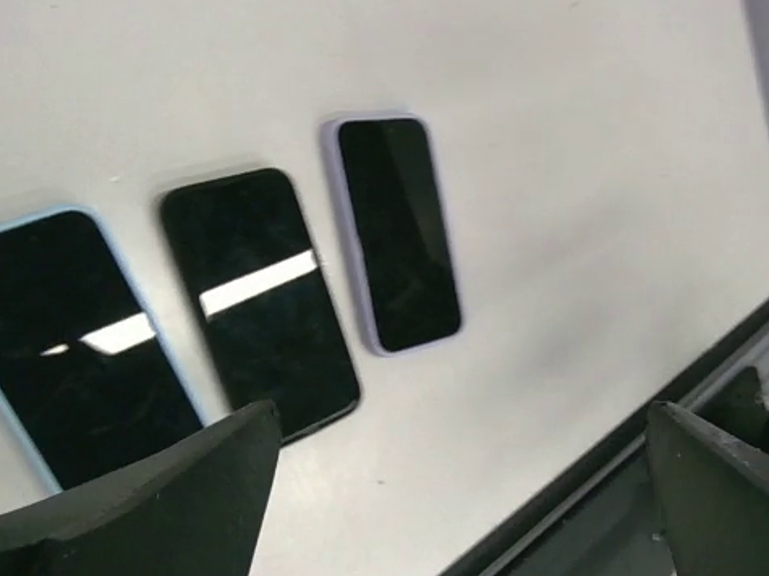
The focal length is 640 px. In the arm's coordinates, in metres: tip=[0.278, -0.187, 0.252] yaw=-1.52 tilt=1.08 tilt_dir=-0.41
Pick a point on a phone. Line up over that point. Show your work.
Phone: at (235, 230)
Going straight down, the gripper lands at: (183, 384)
Error right in the image: about 0.025 m
Error up in the image: about 0.082 m
Image right, in the arm's axes = (cos(yaw), sin(yaw)) = (cos(-1.52), sin(-1.52)) = (0.051, -0.999)
Image up, in the arm's axes = (-sin(yaw), cos(yaw)) = (0.999, 0.051)
Move = error right * image right + error up * image up = 0.025 * (0.051, -0.999) + 0.082 * (0.999, 0.051) = (0.083, -0.021) m
Goal = tip + move = (0.278, -0.187) + (0.083, -0.021) = (0.361, -0.208) m
Length of the move = sqrt(0.083^2 + (-0.021)^2) = 0.086 m
Lined up to begin with (within 0.02 m)? 0.086 >= 0.02, so no
